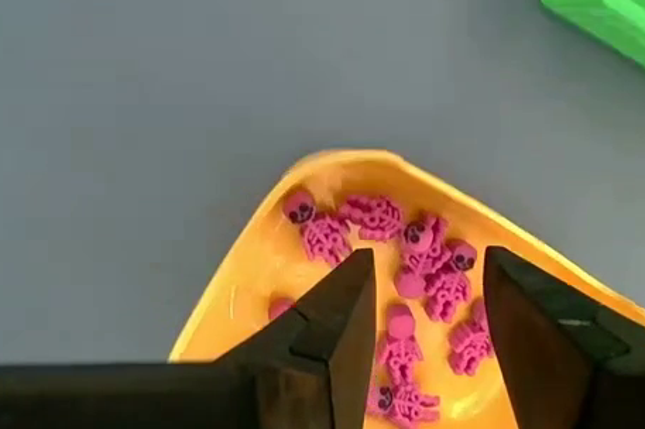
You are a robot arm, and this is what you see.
Q: To center the gripper on the yellow tray at [266, 270], go left or right?
A: left
Q: Figure out whether the pink skeleton at [373, 212] lies left or right of the hand.
A: left
Q: How far forward of the tool tip is the pink skeleton at [373, 212], along the tool axis? Measure in cm.
A: about 6.0 cm
Q: Suppose you drive the end effector forward by 8.2 cm. Would you still come up short of the yellow tray at [266, 270]? Yes or no?
A: no
